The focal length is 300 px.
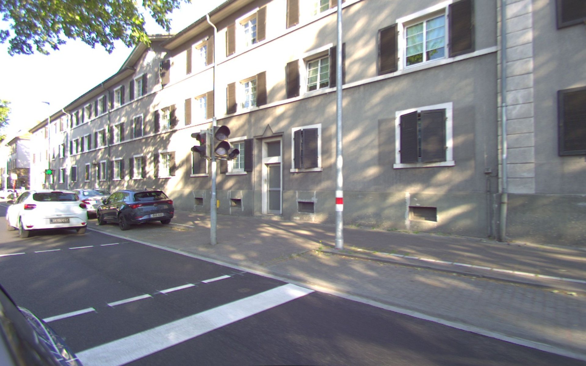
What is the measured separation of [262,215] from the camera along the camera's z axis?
1340 cm

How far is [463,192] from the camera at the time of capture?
318 inches

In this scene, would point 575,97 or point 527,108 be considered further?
point 527,108

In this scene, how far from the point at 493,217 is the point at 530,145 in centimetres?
187

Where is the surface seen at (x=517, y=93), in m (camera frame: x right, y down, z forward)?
(5.50, -2.06, 7.31)

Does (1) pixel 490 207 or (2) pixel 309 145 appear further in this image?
(2) pixel 309 145

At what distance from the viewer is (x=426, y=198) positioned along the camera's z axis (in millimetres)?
8748

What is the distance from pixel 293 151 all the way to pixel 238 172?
11.9ft

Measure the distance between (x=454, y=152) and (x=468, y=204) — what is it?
1424 mm

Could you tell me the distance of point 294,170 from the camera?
39.4 feet

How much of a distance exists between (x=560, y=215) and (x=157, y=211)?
37.9 ft

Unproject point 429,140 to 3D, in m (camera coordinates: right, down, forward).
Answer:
(3.99, -1.15, 8.58)

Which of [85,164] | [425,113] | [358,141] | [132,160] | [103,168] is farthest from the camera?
[85,164]

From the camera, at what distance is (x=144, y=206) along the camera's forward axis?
1077 cm

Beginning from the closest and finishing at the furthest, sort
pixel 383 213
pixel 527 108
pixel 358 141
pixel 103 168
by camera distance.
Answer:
pixel 527 108, pixel 383 213, pixel 358 141, pixel 103 168

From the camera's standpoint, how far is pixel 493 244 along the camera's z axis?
23.2 feet

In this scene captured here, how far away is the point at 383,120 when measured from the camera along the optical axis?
9.69 meters

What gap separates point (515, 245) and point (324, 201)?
5.67 meters

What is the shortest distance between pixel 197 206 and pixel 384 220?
1071 centimetres

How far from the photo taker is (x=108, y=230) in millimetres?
11436

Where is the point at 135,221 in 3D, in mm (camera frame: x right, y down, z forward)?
(-5274, 1321, 10535)

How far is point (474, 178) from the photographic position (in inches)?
315

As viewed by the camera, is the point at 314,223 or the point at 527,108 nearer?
the point at 527,108
